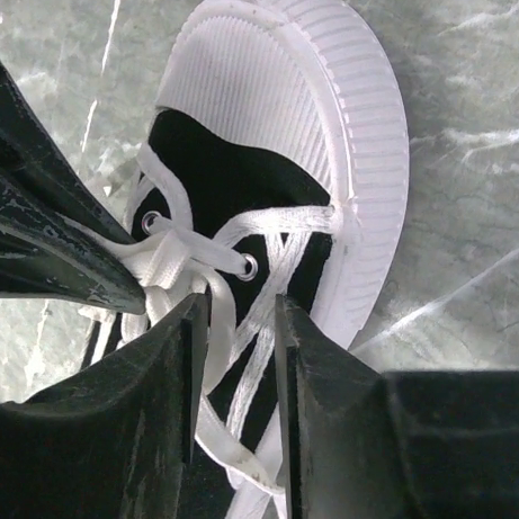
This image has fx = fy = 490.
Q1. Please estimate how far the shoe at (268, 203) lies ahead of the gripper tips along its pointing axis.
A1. 23 mm

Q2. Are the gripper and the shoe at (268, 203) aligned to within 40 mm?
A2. yep

